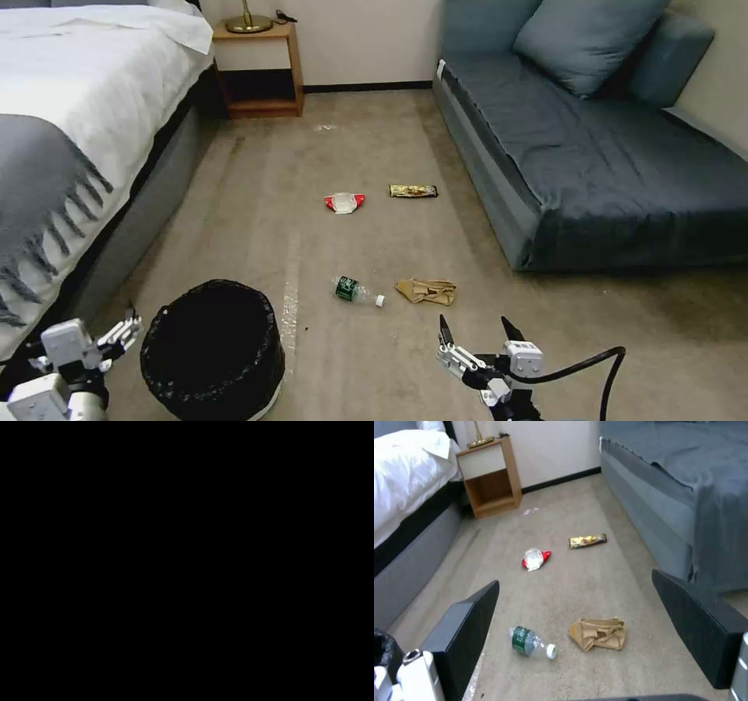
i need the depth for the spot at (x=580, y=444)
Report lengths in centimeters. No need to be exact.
The camera is 184 cm from the spot at (x=580, y=444).
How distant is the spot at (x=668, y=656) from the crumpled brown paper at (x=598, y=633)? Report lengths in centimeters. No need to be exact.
Roughly 20 cm in a straight line.
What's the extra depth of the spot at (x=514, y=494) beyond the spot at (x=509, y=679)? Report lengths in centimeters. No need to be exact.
Roughly 111 cm.
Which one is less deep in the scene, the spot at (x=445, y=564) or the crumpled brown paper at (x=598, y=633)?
I'd say the crumpled brown paper at (x=598, y=633).
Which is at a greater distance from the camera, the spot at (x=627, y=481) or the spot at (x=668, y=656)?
The spot at (x=627, y=481), I'd say.
